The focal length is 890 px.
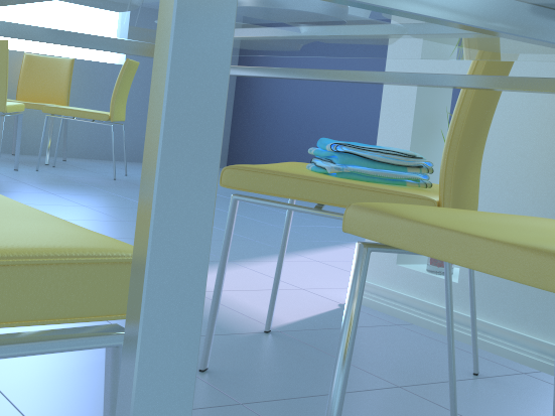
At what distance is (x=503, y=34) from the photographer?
0.63 metres

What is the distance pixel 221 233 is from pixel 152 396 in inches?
120

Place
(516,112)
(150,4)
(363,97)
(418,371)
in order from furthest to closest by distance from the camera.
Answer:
(363,97) > (516,112) > (418,371) > (150,4)

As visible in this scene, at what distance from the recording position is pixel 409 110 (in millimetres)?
2297

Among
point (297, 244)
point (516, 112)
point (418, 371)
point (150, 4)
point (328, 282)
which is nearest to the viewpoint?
point (150, 4)

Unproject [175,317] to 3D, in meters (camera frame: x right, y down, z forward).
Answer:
(-0.05, 0.05, 0.40)

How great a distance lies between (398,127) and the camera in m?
2.33

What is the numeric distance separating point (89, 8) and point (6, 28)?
1.38 ft

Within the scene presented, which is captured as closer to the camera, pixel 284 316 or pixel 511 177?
pixel 511 177

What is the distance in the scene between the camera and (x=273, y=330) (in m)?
2.01

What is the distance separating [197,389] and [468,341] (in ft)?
2.64

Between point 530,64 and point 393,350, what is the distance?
700mm

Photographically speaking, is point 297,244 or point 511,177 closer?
point 511,177

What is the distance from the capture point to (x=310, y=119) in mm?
6250

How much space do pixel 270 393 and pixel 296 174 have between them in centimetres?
38

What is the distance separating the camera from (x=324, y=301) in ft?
7.85

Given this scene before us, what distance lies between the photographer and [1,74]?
450 centimetres

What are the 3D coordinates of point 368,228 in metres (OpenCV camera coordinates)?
(0.11, 0.02, 1.10)

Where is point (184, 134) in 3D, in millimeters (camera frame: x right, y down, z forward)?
(-41, -32, 390)

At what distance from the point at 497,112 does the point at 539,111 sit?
0.12m

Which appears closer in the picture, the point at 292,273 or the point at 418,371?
the point at 418,371

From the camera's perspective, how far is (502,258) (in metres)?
0.92

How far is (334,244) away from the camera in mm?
3511
